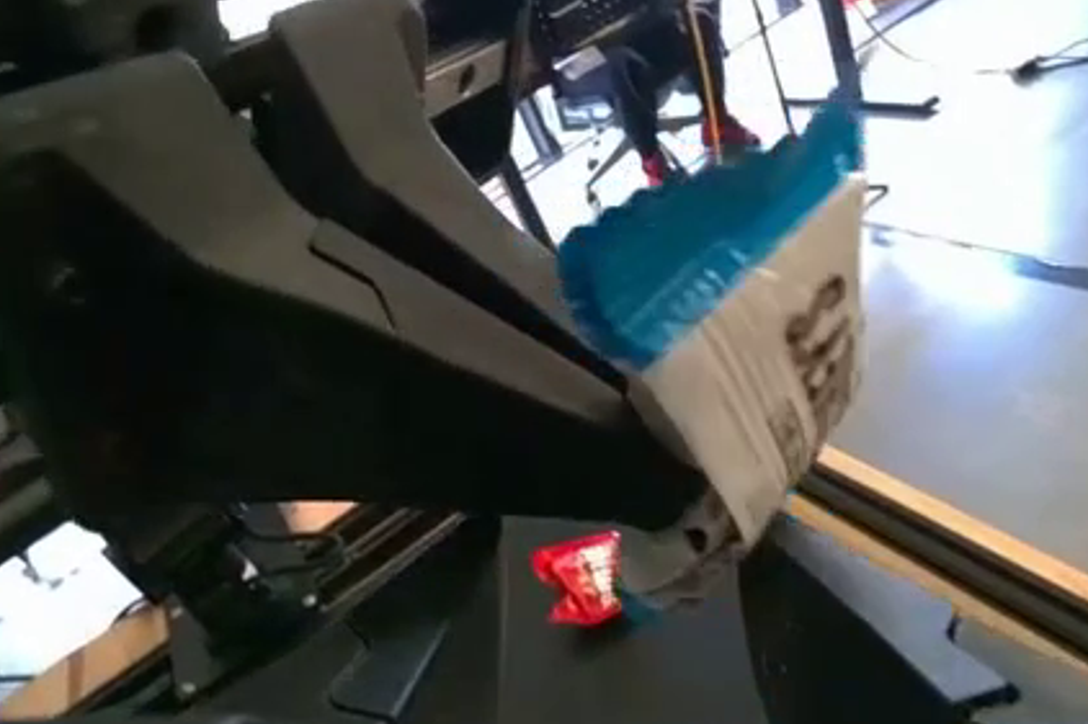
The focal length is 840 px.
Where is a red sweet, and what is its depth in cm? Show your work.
Position in the image: (583, 578)
Endpoints: (576, 539), (576, 627)
Size in pixels = 627 - 539 = 88 px
True size ~ 6.2 cm
Distance = focal length * true size / size in pixels = 840 * 6.2 / 88 = 59.2 cm
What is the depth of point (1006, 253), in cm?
213.6
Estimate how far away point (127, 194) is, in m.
0.09
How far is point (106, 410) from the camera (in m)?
0.10
